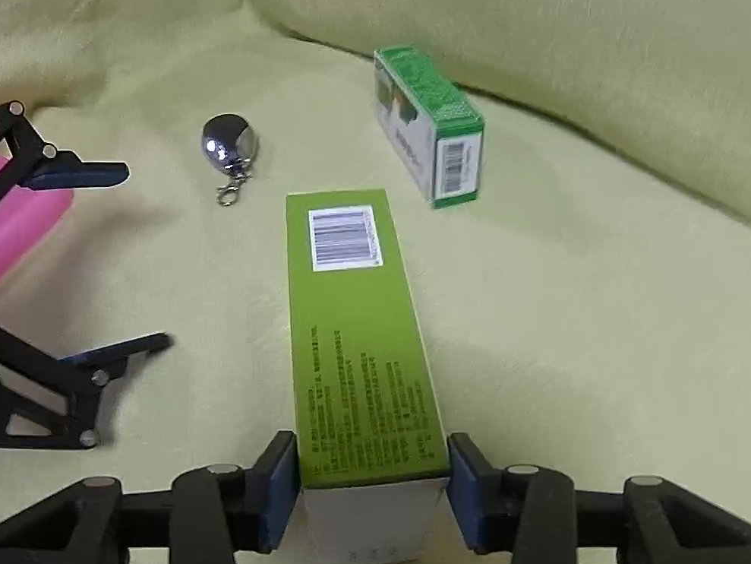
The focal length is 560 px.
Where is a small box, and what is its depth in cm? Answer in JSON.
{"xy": [431, 125], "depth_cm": 29.2}
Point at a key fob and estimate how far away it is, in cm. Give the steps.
Pixel: (230, 147)
Edges: (210, 164), (258, 150)
Apparent size = √((258 − 210)² + (164 − 150)²) = 50 px
Real size ≈ 3.4 cm
Depth = focal length × real size / apparent size = 560 × 3.4 / 50 = 38.1 cm
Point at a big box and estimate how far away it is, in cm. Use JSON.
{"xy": [363, 345], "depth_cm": 14.5}
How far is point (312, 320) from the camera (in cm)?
15.0
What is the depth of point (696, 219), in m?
0.33
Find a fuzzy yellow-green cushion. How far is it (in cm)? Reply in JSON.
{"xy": [651, 11], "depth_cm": 27.8}
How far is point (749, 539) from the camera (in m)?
0.06
